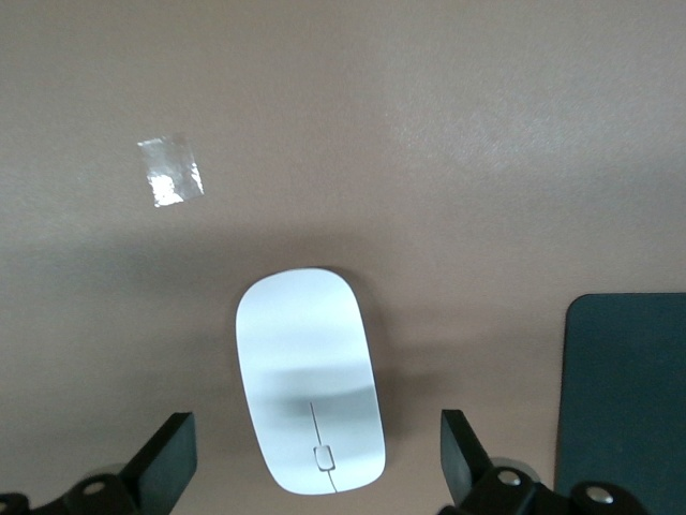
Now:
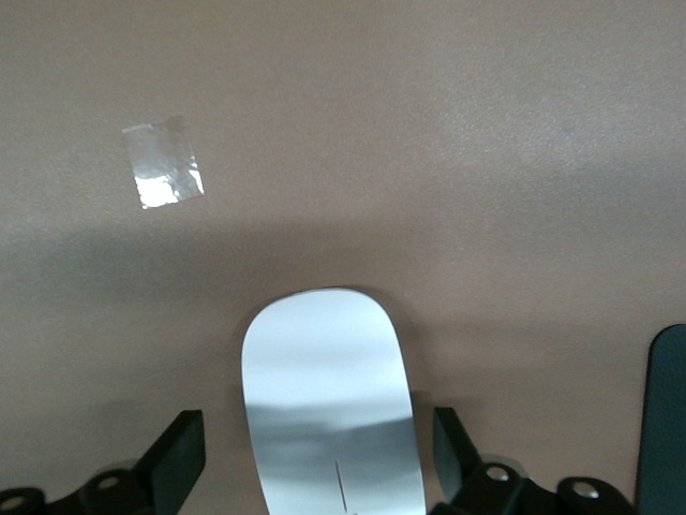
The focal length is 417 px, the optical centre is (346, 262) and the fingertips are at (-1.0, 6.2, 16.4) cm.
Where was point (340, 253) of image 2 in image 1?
[314, 240]
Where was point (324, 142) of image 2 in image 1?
[299, 151]
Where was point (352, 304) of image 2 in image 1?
[324, 282]
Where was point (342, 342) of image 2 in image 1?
[316, 312]
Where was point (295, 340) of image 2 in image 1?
[278, 310]
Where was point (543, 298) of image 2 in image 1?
[479, 275]
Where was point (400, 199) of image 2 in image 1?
[361, 195]
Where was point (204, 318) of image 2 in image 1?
[205, 294]
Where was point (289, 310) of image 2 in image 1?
[274, 287]
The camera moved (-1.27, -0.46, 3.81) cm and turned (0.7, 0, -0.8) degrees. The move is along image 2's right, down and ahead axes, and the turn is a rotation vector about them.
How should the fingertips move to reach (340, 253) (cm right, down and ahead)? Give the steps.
In image 1: (314, 240)
Lens distortion: small
Without the rotation = (314, 240) rotated by (-0.7, 0, 0.8) degrees = (314, 245)
Shift in x = 314 − 340 = -26 px
Pixels from centre = 314 − 346 = -32 px
Depth = (focal length × move right − pixels from centre × move ahead) ÷ shift = (417 × (-1.27) − (-32) × 3.81) ÷ (-26) = (-529.59 − (-121.92)) ÷ (-26) = -407.67 ÷ (-26) = 15.7 cm
Right of the camera = (x − centre x) × depth ÷ focal length = (340 − 346) × 15.7 ÷ 417 = -0.2 cm
Down from the camera = (y − centre y) × depth ÷ focal length = (253 − 262) × 15.7 ÷ 417 = -0.3 cm
Offset = (right, down, depth) − fingertips = (-0.2, -0.3, 15.7) − (-1.0, 6.2, 16.4) = (0.8, -6.5, -0.7) cm
Is that point where the fingertips would close? no
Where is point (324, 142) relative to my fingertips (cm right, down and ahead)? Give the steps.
In image 1: (299, 151)
Lens distortion: small
Without the rotation = (299, 151) rotated by (-0.7, 0, 0.8) degrees = (301, 156)
Shift in x = 301 − 324 = -23 px
Pixels from centre = 301 − 346 = -45 px
Depth = (focal length × move right − pixels from centre × move ahead) ÷ shift = (417 × (-1.27) − (-45) × 3.81) ÷ (-23) = (-529.59 − (-171.45)) ÷ (-23) = -358.14 ÷ (-23) = 15.6 cm
Right of the camera = (x − centre x) × depth ÷ focal length = (324 − 346) × 15.6 ÷ 417 = -0.8 cm
Down from the camera = (y − centre y) × depth ÷ focal length = (142 − 262) × 15.6 ÷ 417 = -4.5 cm
Offset = (right, down, depth) − fingertips = (-0.8, -4.5, 15.6) − (-1.0, 6.2, 16.4) = (0.2, -10.7, -0.8) cm
Is that point where the fingertips would close? no
